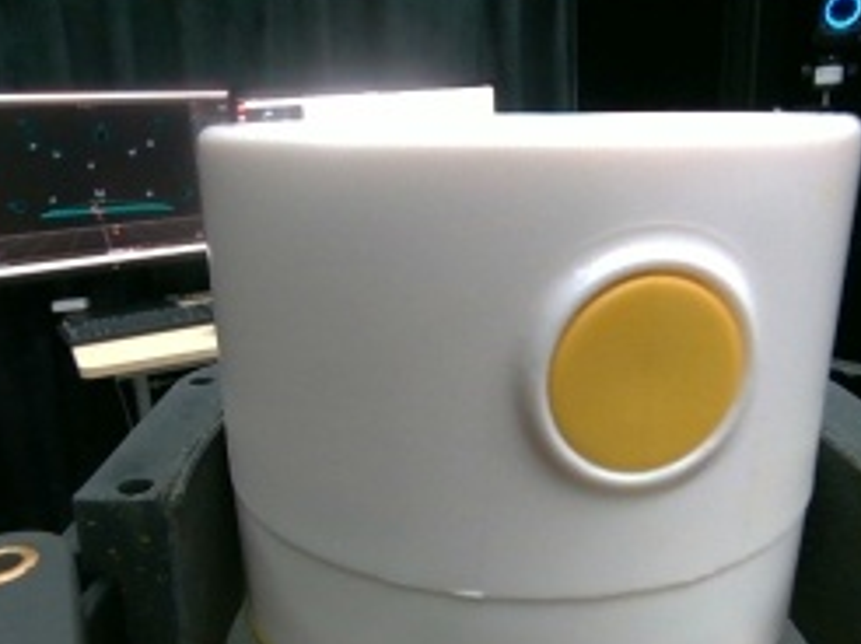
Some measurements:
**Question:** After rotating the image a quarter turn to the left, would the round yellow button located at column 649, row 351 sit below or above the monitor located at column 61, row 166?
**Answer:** above

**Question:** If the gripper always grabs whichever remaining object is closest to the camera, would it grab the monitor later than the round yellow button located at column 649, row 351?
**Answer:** yes

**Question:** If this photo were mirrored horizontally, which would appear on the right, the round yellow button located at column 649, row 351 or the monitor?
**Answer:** the monitor

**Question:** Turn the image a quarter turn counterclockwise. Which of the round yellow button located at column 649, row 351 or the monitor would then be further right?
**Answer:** the round yellow button

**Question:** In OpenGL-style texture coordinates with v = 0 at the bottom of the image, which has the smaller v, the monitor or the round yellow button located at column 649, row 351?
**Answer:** the round yellow button

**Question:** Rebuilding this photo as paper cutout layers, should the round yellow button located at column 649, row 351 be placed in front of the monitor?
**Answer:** yes

